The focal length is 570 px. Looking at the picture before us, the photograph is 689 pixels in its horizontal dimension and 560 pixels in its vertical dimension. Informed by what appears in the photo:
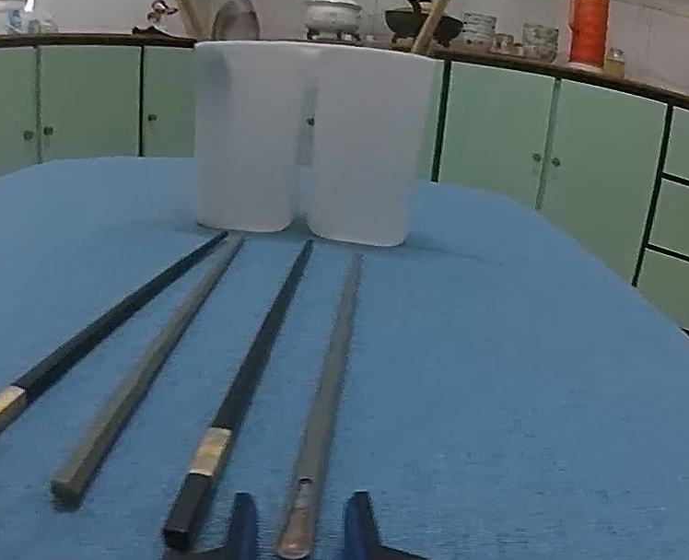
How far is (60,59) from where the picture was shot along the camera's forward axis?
1.491 m

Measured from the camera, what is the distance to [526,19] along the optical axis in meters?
2.099

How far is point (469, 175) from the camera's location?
1857mm

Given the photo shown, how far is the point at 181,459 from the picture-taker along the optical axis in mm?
142

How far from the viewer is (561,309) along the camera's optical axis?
0.955ft

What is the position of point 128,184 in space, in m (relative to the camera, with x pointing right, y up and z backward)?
(-0.201, 0.095, -0.502)

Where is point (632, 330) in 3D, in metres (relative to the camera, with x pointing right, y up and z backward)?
(0.154, -0.022, -0.274)

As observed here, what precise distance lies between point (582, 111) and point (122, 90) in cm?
149.7

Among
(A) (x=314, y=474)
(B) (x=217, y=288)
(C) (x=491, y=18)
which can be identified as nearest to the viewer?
(A) (x=314, y=474)

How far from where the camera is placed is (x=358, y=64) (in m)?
0.322

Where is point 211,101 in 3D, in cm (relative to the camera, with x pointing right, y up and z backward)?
(-8.1, 11.4, -33.6)

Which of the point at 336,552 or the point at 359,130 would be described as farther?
the point at 359,130

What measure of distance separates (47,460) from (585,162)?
1.796 metres

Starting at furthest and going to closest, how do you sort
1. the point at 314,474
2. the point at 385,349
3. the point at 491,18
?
the point at 491,18 → the point at 385,349 → the point at 314,474

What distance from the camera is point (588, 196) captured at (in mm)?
1683

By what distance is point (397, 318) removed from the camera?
0.822 feet

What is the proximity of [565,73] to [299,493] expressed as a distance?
1795 mm

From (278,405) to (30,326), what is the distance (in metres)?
0.117

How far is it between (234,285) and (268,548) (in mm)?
167

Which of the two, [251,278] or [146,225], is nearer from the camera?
[251,278]

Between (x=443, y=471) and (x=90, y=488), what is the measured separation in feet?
0.313

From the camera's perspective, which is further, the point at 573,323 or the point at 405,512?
the point at 573,323

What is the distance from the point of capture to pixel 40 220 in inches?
14.59
